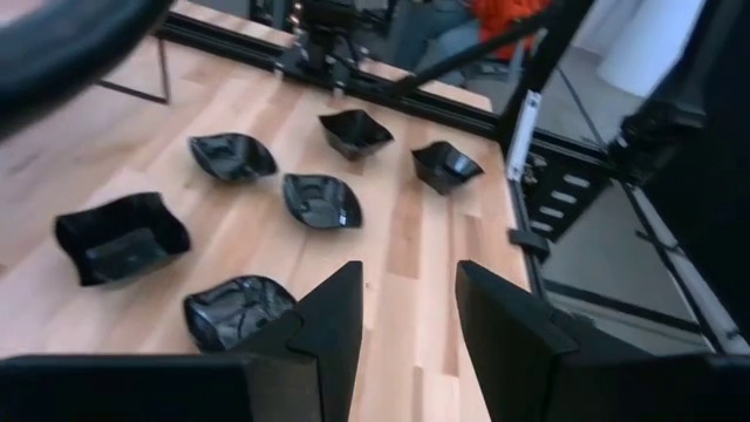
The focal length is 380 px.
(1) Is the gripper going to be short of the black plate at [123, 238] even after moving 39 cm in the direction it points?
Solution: no
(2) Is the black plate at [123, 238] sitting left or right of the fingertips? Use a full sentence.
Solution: The black plate at [123, 238] is positioned to the gripper's left.
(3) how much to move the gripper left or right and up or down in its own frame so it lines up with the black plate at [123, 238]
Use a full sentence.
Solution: The in-plane displacement from the gripper axis to the black plate at [123, 238] amounts to 25.3 cm left and 8.8 cm down.
